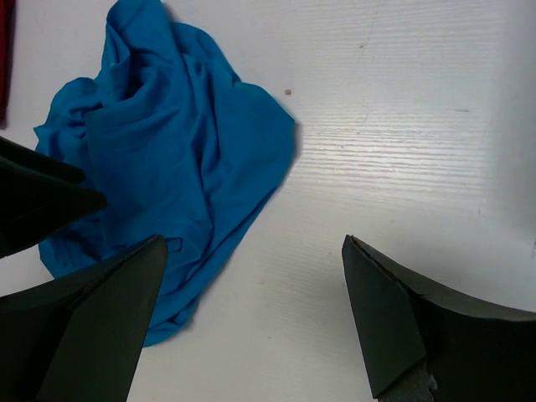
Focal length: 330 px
Tell me the sideways distance I'd have to cover to line up with the blue cloth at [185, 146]. No need to be exact. Answer in a sentence.
Answer: Measured sideways from the fingers, the position of the blue cloth is 75 millimeters left.
how far do the fingers have to go forward to get to the blue cloth
No need to be exact. Answer in a sentence.
Answer: Along the tool axis, the blue cloth sits beyond the tool tip by 162 millimeters.
